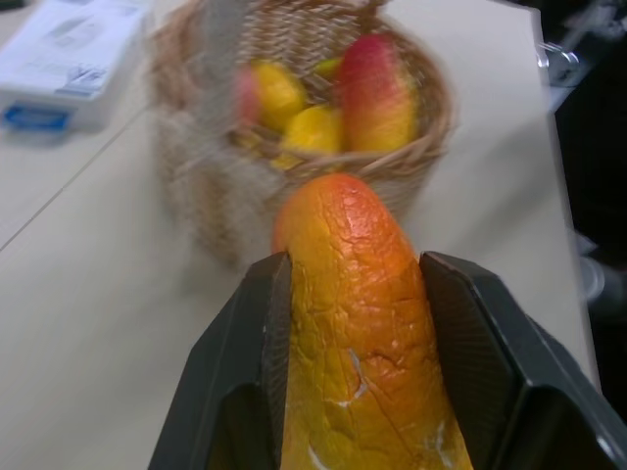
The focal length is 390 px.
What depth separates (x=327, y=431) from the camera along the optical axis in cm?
7.6

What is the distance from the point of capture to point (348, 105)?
262mm

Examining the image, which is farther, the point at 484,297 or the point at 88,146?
the point at 88,146

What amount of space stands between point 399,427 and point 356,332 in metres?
0.02

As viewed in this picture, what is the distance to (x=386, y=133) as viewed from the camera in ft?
0.80

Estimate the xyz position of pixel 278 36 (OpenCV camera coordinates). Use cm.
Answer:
(-2.7, -15.7, 30.1)

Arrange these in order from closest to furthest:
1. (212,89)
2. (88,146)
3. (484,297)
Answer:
(484,297)
(212,89)
(88,146)

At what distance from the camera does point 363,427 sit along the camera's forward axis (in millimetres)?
73

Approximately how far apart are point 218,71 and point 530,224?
31.8 cm

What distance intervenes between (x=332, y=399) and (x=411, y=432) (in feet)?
0.05

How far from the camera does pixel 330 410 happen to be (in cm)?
7.6

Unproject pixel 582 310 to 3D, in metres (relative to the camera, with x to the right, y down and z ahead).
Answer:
(0.213, 0.059, 0.302)

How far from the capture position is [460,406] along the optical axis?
0.07m

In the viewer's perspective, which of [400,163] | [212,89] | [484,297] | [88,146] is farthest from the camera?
[88,146]

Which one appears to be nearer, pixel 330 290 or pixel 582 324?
pixel 330 290

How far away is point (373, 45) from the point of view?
26.7 centimetres

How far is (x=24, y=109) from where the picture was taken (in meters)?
0.30

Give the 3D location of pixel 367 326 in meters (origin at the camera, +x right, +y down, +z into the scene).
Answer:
(0.011, 0.019, 0.081)

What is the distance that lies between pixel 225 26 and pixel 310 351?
0.326 feet

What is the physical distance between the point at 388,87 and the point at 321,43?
0.303 ft

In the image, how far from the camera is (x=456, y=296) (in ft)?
0.25

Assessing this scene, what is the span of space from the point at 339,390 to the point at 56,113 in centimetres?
33.3

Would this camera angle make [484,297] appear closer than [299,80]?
Yes
